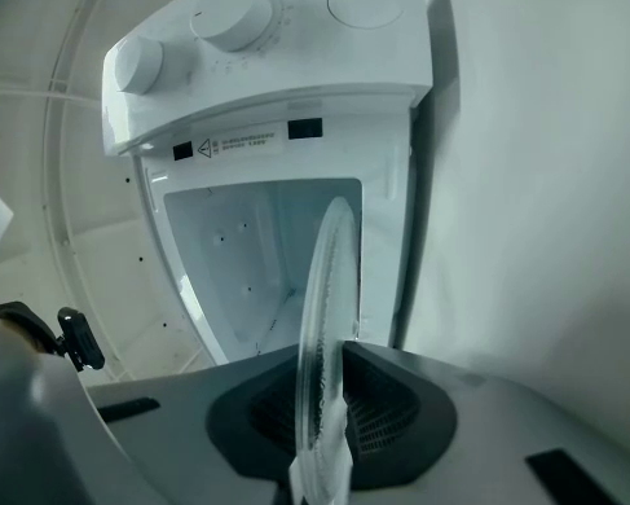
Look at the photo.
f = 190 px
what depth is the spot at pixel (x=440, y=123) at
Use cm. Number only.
9.0
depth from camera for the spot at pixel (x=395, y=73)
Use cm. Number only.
6.2
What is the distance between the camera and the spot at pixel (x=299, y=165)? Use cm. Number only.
11.8
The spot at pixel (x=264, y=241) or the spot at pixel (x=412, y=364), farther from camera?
spot at pixel (x=264, y=241)
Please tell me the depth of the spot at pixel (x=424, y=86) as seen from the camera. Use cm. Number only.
6.2
